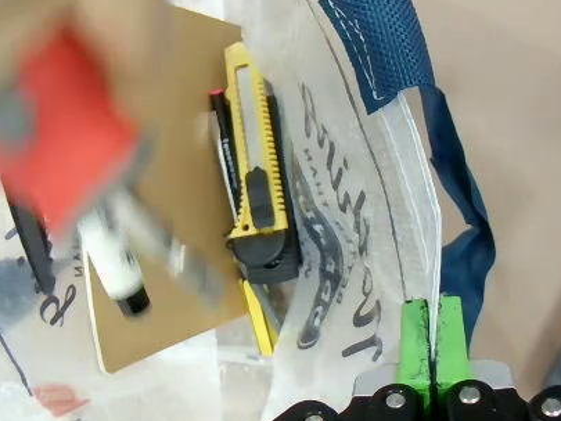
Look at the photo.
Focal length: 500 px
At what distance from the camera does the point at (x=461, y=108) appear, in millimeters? 339mm.
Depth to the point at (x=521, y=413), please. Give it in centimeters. Its depth is about 9.3cm.
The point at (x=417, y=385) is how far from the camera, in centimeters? It's about 10.8cm away.
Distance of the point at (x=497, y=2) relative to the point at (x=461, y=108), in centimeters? Straight line: 8.9cm.
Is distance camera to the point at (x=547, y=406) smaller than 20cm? Yep
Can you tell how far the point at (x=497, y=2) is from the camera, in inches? 12.9in.
